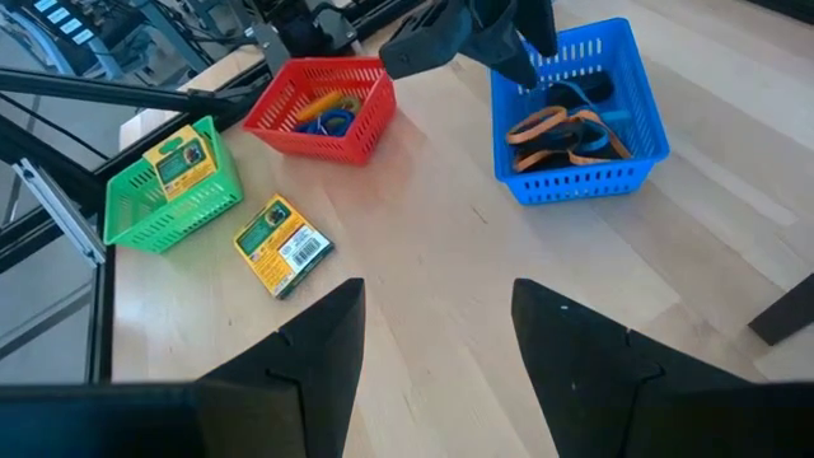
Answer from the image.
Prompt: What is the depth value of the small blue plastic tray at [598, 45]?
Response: Approximately 357 millimeters.

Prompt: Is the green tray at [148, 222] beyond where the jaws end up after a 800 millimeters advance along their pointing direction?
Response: No.

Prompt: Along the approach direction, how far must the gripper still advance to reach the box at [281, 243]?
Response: Approximately 282 millimeters.

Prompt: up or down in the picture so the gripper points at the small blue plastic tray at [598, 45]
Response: Up.

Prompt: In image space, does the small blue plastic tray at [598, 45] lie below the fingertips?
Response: No.

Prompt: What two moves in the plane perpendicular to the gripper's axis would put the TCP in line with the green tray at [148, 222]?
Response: Left: 288 millimeters and down: 94 millimeters.

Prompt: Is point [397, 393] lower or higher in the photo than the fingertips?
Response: Lower.

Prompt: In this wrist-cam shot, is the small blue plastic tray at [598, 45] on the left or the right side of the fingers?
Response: Right.

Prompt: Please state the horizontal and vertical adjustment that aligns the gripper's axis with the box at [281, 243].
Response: Left: 134 millimeters and down: 104 millimeters.

